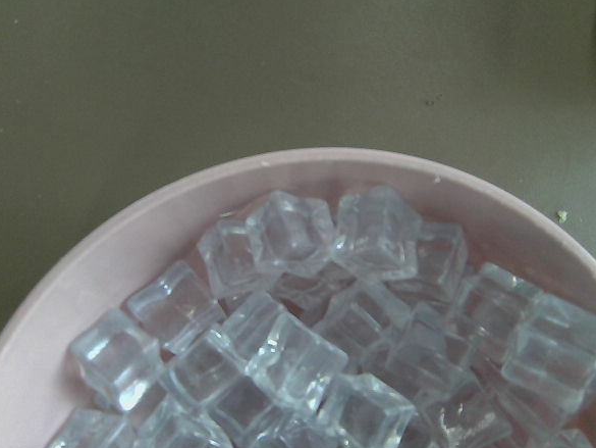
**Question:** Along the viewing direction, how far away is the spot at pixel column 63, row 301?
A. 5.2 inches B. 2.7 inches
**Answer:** A

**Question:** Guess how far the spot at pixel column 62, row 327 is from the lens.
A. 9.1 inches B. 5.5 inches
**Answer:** B

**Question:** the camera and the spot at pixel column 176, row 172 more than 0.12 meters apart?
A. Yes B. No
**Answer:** A

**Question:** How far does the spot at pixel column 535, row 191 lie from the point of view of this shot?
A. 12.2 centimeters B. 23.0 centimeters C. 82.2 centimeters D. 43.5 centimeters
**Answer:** B

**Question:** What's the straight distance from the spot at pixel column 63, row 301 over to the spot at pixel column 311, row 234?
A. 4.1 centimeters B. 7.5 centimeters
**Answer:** B

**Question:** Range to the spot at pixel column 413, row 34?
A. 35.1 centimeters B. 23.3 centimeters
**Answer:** B

